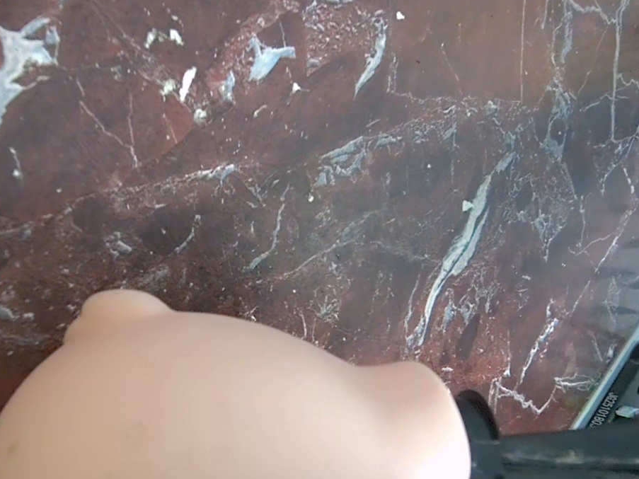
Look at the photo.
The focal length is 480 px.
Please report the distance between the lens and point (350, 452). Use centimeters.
8.8 centimeters.
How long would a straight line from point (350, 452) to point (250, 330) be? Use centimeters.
Approximately 3.0 centimeters.
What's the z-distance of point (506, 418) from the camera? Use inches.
13.2 inches.
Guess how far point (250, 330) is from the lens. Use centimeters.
Point (250, 330) sits about 10.1 centimeters away.
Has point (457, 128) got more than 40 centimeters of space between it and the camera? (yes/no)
no
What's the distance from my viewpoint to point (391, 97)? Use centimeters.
It's roughly 24.6 centimeters from the lens.
